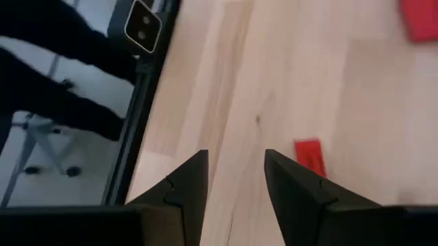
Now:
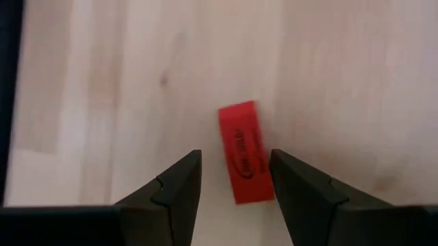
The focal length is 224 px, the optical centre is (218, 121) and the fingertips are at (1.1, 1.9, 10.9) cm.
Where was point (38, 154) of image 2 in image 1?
[160, 155]
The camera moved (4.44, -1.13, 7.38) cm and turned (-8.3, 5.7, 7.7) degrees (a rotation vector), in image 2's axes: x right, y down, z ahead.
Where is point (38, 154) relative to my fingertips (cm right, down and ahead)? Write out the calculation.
In image 1: (160, 155)
Lens distortion: small
With the camera's turn undone = (160, 155) rotated by (8.3, -5.7, -7.7) degrees = (140, 132)
Shift in x = 140 - 38 = 102 px
Pixels from centre = 140 - 218 = -78 px
Depth = (focal length * move right - pixels from centre * move ahead) / shift = (224 * 4.44 - (-78) * 7.38) / 102 = (994.56 - (-575.64)) / 102 = 1570.2 / 102 = 15.4 cm
Right of the camera = (x - centre x) * depth / focal length = (38 - 218) * 15.4 / 224 = -12.4 cm
Down from the camera = (y - centre y) * depth / focal length = (154 - 121) * 15.4 / 224 = 2.3 cm
Offset = (right, down, depth) - fingertips = (-12.4, 2.3, 15.4) - (1.1, 1.9, 10.9) = (-13.5, 0.4, 4.5) cm
Would the fingertips close on that exact spot? no
